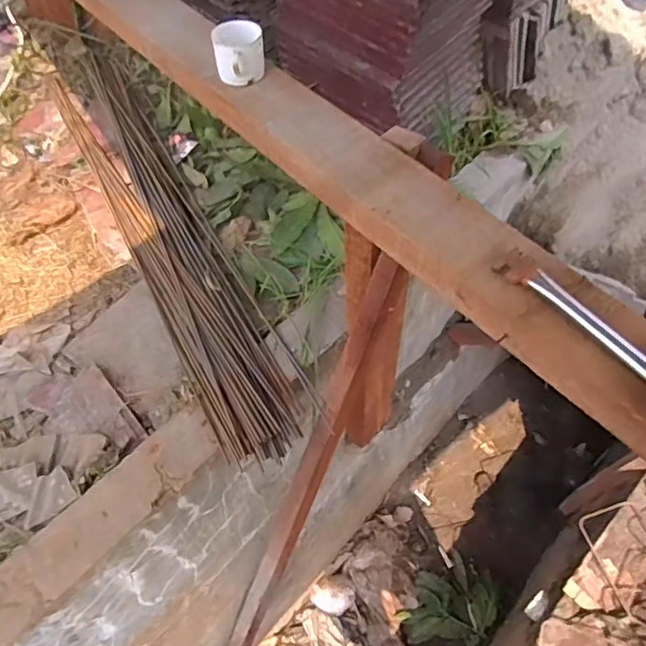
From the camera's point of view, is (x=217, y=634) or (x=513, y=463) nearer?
(x=217, y=634)

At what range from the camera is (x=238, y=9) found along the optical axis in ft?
4.354

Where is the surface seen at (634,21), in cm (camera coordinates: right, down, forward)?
(82.5, -79.7, 151.3)

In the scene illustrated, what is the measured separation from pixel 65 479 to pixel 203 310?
409 mm

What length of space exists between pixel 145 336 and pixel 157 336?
1.02 inches

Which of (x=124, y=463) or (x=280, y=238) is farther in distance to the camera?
(x=280, y=238)

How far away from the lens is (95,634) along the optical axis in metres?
1.043

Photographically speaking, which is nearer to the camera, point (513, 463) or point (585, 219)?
point (585, 219)

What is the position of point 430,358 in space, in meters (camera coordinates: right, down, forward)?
(0.313, 0.103, 1.643)

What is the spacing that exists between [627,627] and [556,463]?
798 millimetres

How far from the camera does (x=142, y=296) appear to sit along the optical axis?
1293 mm

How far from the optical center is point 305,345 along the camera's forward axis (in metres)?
1.117

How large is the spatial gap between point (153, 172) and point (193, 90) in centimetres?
46.9

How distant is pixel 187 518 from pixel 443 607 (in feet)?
3.198

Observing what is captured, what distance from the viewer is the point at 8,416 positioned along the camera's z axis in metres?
1.108

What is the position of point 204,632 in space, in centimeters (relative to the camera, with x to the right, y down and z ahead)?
(-27.8, 73.0, 130.7)

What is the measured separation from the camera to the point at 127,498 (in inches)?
37.24

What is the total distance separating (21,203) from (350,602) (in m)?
1.463

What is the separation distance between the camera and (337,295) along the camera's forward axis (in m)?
1.186

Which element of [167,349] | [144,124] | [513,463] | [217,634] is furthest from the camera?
[513,463]

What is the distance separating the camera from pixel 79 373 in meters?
1.161

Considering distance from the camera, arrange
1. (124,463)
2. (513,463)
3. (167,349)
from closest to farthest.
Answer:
(124,463), (167,349), (513,463)

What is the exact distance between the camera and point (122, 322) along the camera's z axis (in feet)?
4.096
